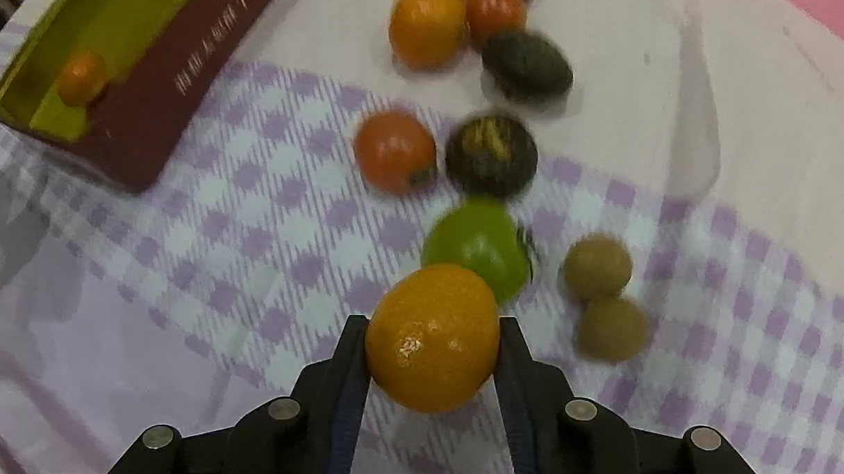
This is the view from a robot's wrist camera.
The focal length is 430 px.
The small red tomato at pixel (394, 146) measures 28 millimeters across.
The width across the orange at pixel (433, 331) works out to 34 millimeters.
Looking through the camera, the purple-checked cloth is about 155 millimeters away.
